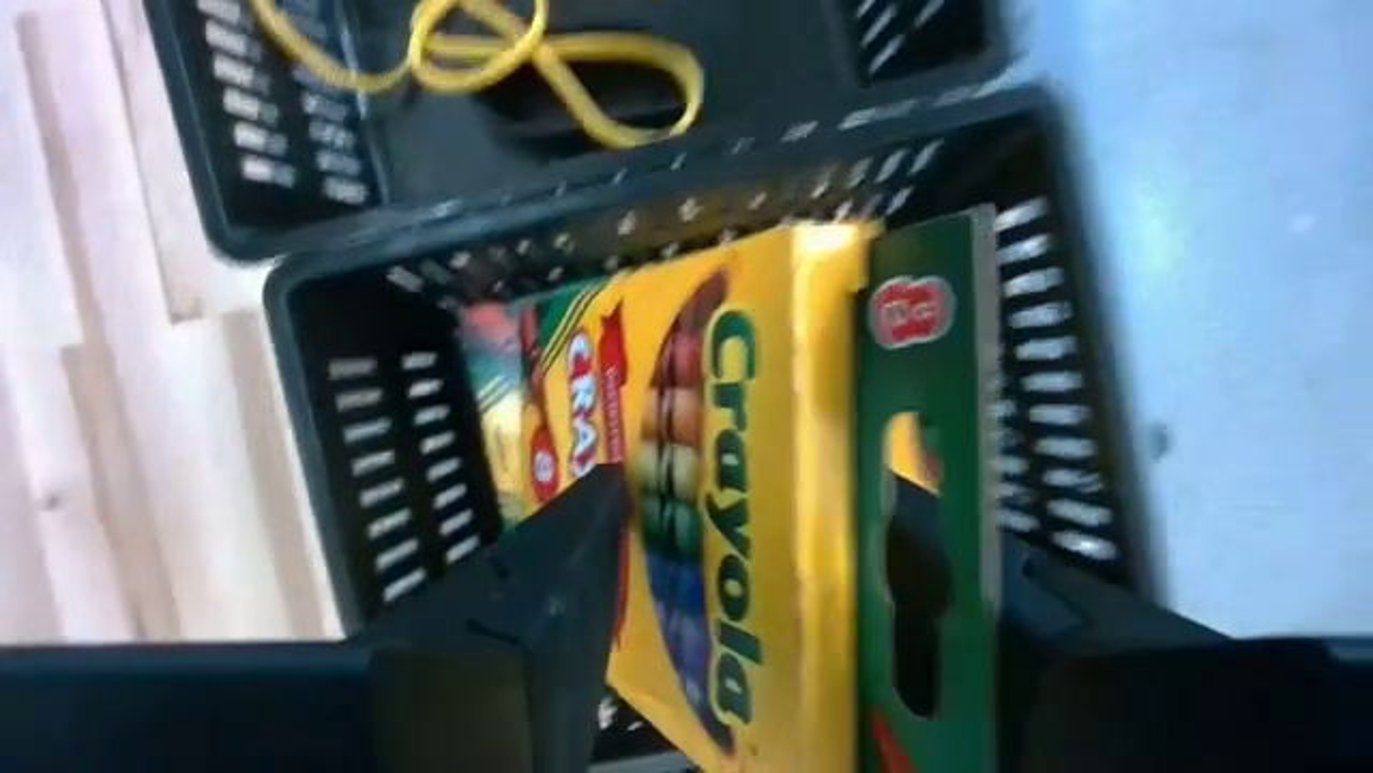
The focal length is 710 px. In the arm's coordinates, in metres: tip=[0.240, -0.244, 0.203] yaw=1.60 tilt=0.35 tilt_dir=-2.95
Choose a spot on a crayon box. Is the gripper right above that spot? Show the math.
Crayon box: pixel (749, 473)
Going straight down, the gripper lands at: (751, 503)
Error right in the image ≈ -0.002 m
Error up in the image ≈ 0.008 m
Image right, in the arm's axes = (cos(yaw), sin(yaw)) = (cos(1.60), sin(1.60)) = (-0.029, 1.000)
Image up, in the arm's axes = (-sin(yaw), cos(yaw)) = (-1.000, -0.029)
Move = error right × image right + error up × image up = -0.002 × (-0.029, 1.000) + 0.008 × (-1.000, -0.029) = (-0.008, -0.002) m
New position = tip + move = (0.240, -0.244) + (-0.008, -0.002) = (0.232, -0.246) m
Length of the move = √((-0.008)² + (-0.002)²) = 0.008 m
Lined up (within 0.02 m)? 0.008 < 0.02, so yes
